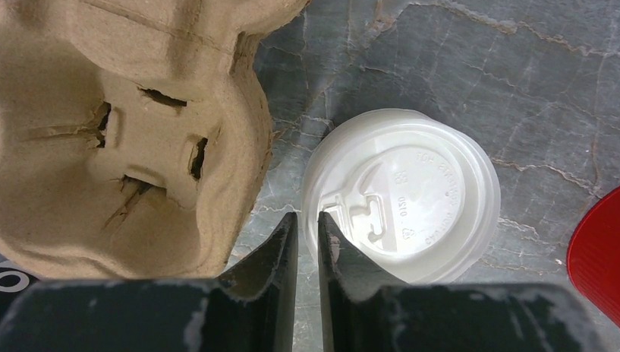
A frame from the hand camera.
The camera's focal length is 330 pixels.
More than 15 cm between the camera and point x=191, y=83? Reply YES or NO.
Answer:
NO.
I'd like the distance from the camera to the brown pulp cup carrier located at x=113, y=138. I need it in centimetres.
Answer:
Roughly 15.4 cm from the viewpoint.
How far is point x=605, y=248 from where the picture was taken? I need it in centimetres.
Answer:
Roughly 18.9 cm.
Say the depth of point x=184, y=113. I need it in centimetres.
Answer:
The camera is 15.0 cm from point x=184, y=113.
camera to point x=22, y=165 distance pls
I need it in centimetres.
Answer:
12.7 cm, roughly.
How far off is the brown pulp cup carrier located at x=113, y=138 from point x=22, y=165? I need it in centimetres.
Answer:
My estimate is 3.6 cm.
